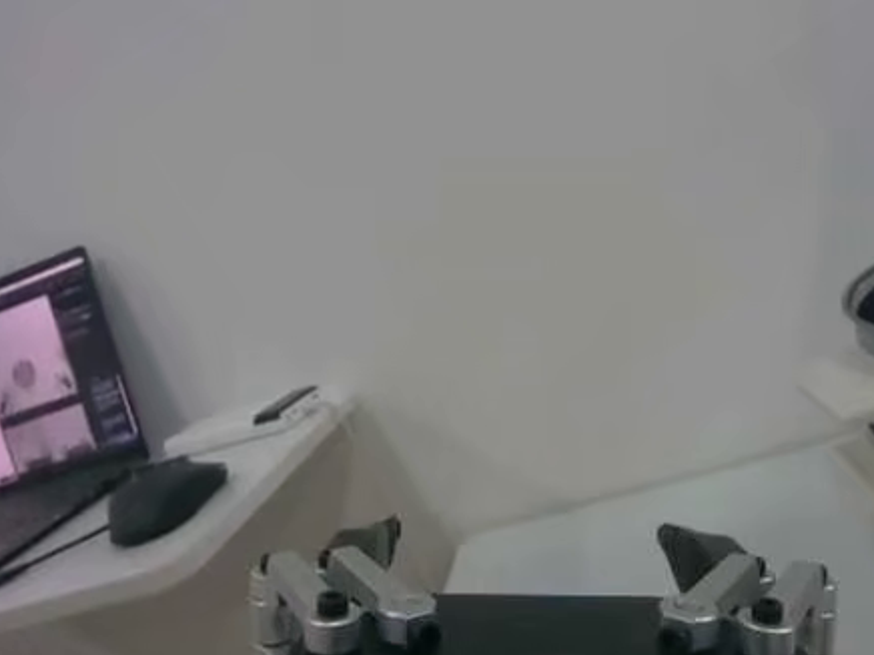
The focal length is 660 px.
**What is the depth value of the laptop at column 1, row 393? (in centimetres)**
76 centimetres

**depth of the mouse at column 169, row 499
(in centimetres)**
49 centimetres

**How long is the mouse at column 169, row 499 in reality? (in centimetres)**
9 centimetres

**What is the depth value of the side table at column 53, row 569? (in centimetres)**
49 centimetres

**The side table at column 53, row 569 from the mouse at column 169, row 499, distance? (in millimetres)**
100 millimetres

